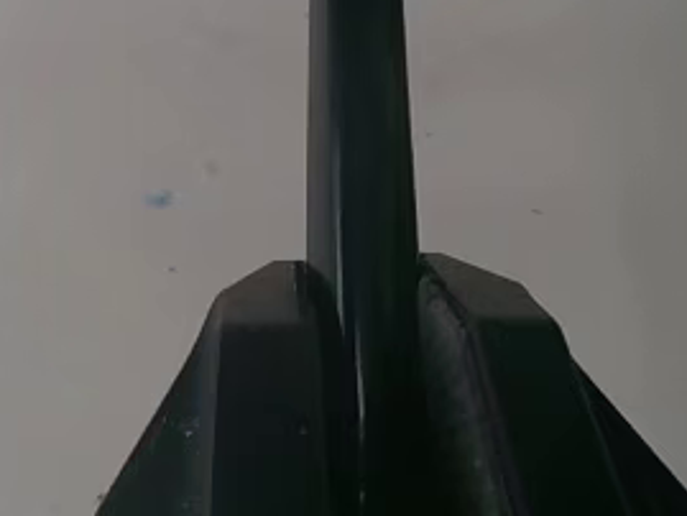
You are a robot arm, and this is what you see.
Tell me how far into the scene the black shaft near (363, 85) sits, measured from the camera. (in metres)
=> 0.099 metres
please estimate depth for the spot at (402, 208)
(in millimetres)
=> 94 millimetres
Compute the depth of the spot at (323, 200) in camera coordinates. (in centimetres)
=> 9.5 centimetres
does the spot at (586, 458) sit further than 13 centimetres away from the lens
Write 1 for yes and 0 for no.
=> 0
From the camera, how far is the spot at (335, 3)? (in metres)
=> 0.104 metres
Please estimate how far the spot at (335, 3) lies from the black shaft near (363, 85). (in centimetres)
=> 1.1 centimetres
